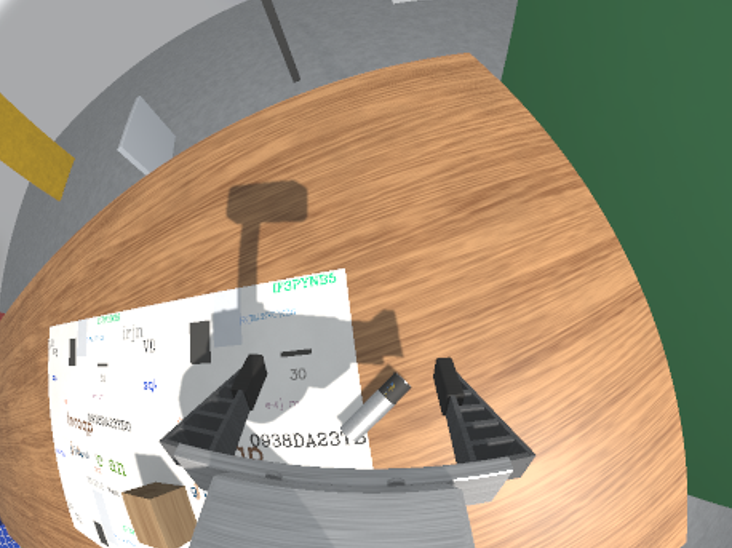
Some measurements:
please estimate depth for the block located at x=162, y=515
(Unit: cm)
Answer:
About 13.1 centimetres from the camera.
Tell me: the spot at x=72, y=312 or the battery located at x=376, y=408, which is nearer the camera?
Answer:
The nearer one is the battery located at x=376, y=408.
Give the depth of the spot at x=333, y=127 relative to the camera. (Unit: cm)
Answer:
Maybe 25.7 centimetres.
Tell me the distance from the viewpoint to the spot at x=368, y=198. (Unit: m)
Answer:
I'd say 0.225 metres.
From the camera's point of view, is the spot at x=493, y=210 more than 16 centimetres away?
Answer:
yes
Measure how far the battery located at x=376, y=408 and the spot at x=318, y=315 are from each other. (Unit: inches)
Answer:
Somewhere around 2.9 inches.
